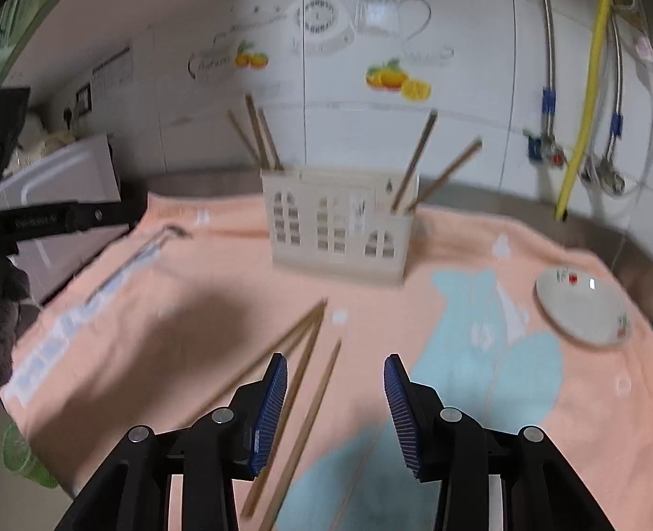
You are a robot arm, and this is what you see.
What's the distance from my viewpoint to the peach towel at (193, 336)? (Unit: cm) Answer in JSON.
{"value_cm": 30.6}

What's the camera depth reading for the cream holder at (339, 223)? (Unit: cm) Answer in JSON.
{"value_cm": 34.9}

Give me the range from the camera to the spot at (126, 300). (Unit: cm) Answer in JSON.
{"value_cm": 35.8}

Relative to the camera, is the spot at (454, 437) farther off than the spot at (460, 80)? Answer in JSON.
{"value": false}

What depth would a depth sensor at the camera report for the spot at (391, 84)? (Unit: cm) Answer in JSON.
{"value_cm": 37.2}

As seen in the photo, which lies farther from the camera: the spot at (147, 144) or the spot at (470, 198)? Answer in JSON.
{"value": "spot at (147, 144)"}

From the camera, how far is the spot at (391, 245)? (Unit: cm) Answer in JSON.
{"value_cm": 34.9}

